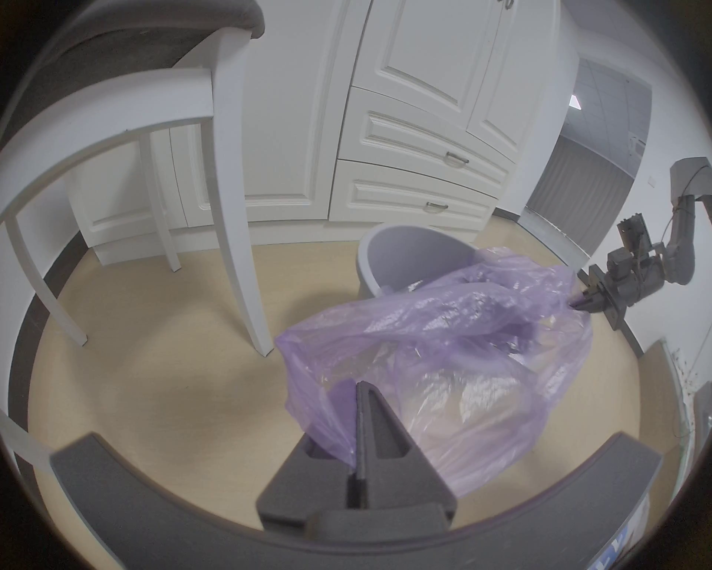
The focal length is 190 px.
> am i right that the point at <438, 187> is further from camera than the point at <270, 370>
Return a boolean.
True
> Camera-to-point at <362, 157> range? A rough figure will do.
Roughly 46 cm from the viewpoint.
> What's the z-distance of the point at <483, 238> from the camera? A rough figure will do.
Looks like 102 cm.
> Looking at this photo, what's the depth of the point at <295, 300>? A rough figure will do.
43 cm.
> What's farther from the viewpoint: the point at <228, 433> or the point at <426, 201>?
My answer is the point at <426, 201>.
